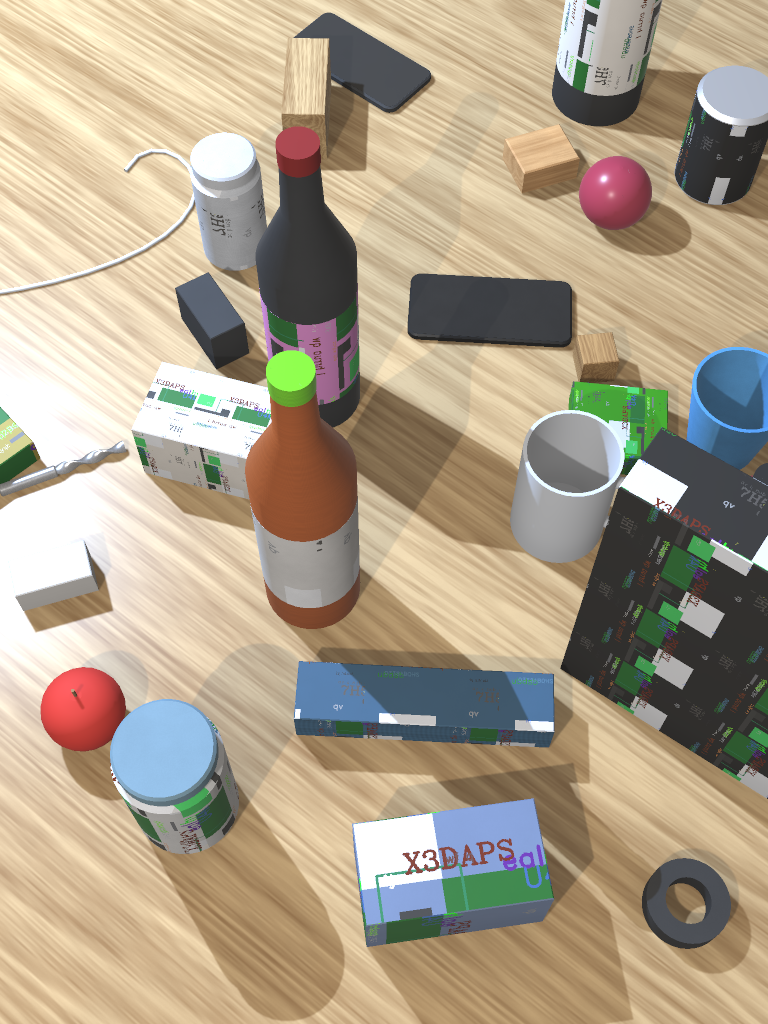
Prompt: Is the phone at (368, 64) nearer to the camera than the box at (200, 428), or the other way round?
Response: The box, by the look of it.

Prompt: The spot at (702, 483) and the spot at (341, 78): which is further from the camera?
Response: The spot at (341, 78), it's more distant.

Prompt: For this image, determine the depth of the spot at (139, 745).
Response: That's 849 millimeters.

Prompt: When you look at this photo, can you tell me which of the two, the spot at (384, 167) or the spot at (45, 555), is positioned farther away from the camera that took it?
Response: The spot at (384, 167) lies farther out.

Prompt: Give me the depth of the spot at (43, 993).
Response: Its depth is about 899 millimeters.

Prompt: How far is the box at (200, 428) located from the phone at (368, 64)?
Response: My estimate is 496 millimeters.

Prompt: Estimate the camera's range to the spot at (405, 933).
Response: Close to 890 millimeters.

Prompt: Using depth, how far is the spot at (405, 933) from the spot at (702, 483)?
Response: About 372 millimeters.

